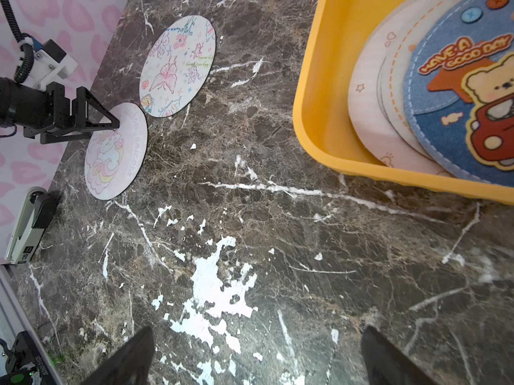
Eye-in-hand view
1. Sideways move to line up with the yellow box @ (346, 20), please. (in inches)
3.8 inches right
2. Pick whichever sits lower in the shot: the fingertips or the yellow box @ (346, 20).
the fingertips
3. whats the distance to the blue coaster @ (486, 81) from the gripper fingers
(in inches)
9.4 inches
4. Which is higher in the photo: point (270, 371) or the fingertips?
the fingertips
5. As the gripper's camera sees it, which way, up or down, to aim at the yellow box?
up
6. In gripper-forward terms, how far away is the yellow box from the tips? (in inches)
9.2 inches
